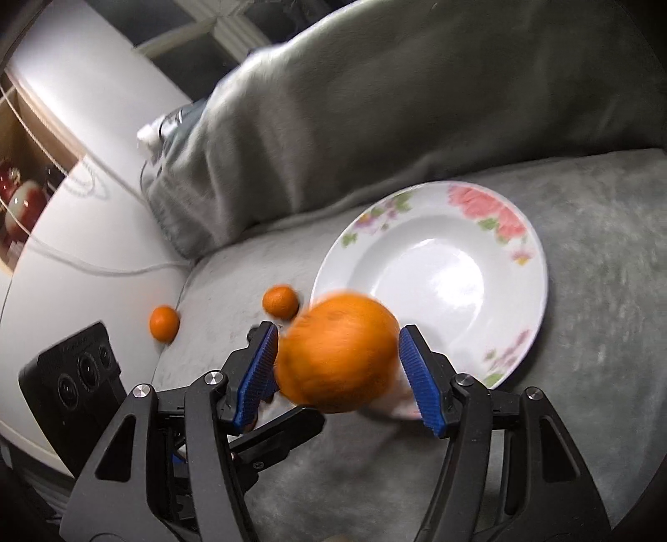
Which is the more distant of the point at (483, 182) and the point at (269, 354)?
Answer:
point at (483, 182)
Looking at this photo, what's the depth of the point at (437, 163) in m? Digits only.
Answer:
0.233
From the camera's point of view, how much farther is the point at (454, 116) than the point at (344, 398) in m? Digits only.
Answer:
0.078
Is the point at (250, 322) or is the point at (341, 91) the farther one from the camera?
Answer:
point at (250, 322)
